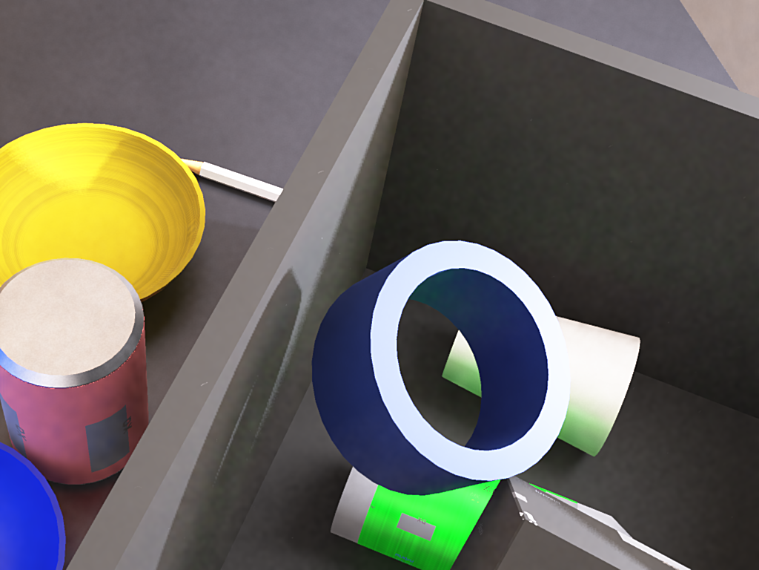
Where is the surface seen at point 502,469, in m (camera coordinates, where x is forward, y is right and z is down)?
(0.469, 0.049, 0.074)

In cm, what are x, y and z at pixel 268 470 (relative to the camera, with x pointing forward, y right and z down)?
(64.3, -6.1, 10.2)

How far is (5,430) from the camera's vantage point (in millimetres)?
639

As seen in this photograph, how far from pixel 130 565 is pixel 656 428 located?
0.386 meters

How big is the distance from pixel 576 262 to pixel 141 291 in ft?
0.825

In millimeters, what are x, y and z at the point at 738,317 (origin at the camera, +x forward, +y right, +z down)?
(646, 198, 18)

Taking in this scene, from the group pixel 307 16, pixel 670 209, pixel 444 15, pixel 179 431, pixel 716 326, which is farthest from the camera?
pixel 307 16

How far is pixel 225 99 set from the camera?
0.802 metres

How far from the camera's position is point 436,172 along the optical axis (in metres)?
0.644

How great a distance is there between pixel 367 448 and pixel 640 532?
9.66 inches

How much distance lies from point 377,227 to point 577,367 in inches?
5.87

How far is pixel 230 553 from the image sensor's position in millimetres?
613

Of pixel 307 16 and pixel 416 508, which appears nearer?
pixel 416 508

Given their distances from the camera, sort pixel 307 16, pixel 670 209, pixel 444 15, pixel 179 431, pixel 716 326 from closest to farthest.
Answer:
pixel 179 431, pixel 444 15, pixel 670 209, pixel 716 326, pixel 307 16

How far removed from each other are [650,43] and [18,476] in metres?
0.567

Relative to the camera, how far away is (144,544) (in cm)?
40.7

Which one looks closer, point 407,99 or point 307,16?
point 407,99

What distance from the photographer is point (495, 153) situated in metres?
0.617

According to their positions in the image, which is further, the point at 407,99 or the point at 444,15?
the point at 407,99

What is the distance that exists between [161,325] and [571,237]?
0.797ft

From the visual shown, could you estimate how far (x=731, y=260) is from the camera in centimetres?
61.6

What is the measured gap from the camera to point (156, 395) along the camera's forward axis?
66.4cm

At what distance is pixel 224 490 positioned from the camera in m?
0.529
